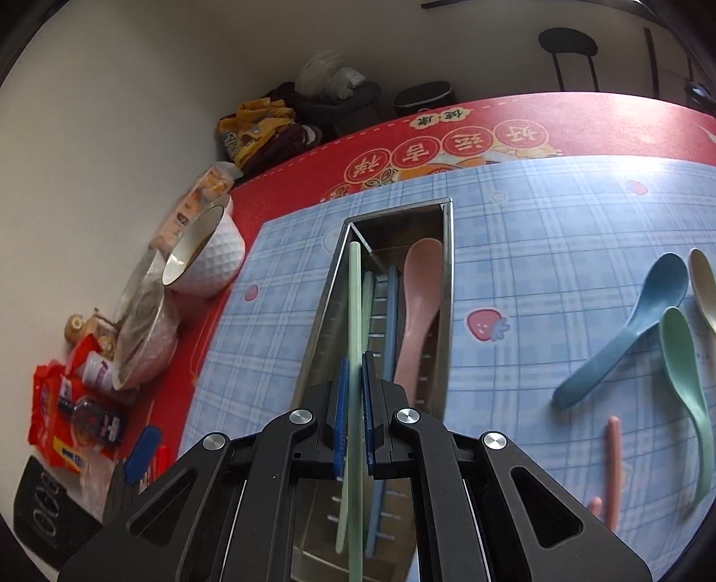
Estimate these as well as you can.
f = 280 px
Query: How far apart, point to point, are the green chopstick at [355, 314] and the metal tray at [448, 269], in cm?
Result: Best guess: 7.0 centimetres.
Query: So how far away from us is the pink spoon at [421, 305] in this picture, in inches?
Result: I'd estimate 7.5 inches.
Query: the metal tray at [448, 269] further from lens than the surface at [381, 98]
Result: Nope.
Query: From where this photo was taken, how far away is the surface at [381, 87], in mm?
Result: Its depth is about 883 millimetres.
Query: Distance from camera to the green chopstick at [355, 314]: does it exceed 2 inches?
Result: Yep.
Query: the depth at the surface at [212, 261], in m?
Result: Somewhere near 0.325 metres.
